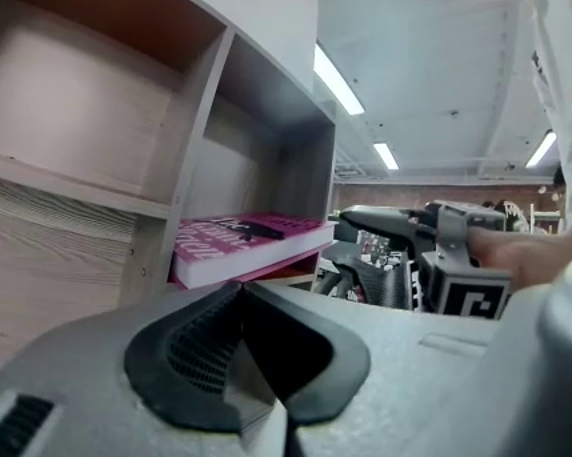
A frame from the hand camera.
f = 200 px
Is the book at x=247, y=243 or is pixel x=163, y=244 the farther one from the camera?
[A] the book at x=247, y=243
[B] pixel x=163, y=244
[A] the book at x=247, y=243

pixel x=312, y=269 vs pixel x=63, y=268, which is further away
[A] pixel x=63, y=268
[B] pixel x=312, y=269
[B] pixel x=312, y=269

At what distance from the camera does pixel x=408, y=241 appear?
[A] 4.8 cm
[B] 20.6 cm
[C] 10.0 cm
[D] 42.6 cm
[B] 20.6 cm

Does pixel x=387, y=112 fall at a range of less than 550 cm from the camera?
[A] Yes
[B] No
[A] Yes

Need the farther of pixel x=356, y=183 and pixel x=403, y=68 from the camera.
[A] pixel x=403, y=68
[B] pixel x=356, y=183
[B] pixel x=356, y=183

